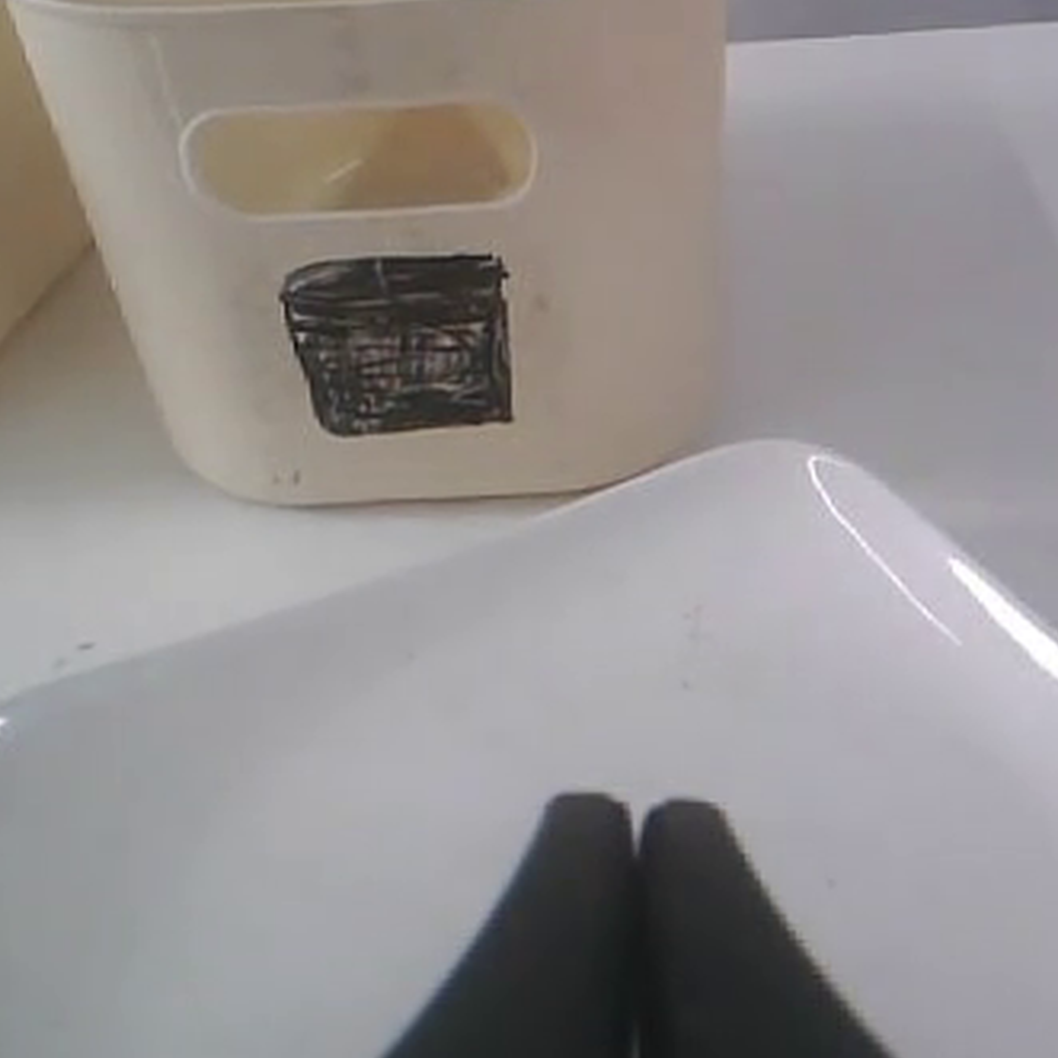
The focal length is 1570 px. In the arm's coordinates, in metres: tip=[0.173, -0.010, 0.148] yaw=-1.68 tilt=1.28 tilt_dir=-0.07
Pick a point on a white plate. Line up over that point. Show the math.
White plate: pixel (890, 743)
Spot straight below the gripper: below the picture
Offset right in the picture ≈ 0.044 m
Offset up in the picture ≈ 0.162 m
Picture right, in the arm's axes = (cos(yaw), sin(yaw)) = (cos(-1.68), sin(-1.68)) = (-0.109, -0.994)
Picture up, in the arm's axes = (-sin(yaw), cos(yaw)) = (0.994, -0.109)
Move = offset right × picture right + offset up × picture up = 0.044 × (-0.109, -0.994) + 0.162 × (0.994, -0.109) = (0.156, -0.061) m
Goal = tip + move = (0.173, -0.010) + (0.156, -0.061) = (0.329, -0.071) m
Length of the move = √(0.156² + (-0.061)²) = 0.168 m
Lined up before moving (within 0.02 m)? 0.168 ≥ 0.02, so no
